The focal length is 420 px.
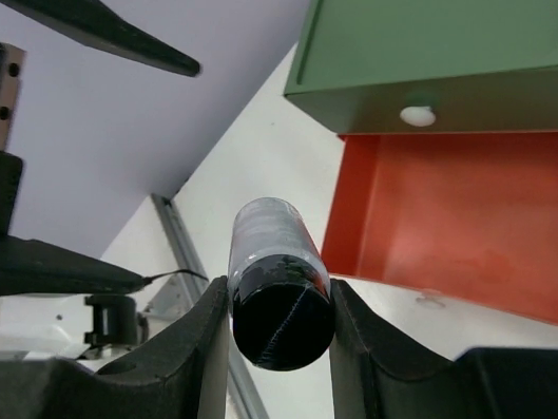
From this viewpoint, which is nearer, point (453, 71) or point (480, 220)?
point (453, 71)

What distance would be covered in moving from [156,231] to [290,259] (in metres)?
0.651

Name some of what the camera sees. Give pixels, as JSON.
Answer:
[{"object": "clear little bottle", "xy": [277, 283]}]

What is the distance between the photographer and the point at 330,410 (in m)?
0.441

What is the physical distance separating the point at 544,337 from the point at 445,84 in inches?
9.60

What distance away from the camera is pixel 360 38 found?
27.5 cm

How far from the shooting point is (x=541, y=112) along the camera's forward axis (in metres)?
0.227

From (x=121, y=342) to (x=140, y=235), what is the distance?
0.307 m

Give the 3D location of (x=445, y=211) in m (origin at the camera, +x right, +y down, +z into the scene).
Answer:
(0.141, 0.002, 0.347)

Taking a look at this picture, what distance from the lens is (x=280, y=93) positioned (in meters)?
0.646

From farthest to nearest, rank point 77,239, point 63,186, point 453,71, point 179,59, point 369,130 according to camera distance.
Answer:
1. point 77,239
2. point 63,186
3. point 369,130
4. point 453,71
5. point 179,59

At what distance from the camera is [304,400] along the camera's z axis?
46.6cm

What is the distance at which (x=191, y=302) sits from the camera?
615 mm

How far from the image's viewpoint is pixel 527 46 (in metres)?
0.201

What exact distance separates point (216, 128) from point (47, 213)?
333 millimetres

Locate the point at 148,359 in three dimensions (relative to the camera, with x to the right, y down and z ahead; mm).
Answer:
(-24, 28, 76)

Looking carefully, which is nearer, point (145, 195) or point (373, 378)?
point (373, 378)

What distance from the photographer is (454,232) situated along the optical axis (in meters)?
0.338
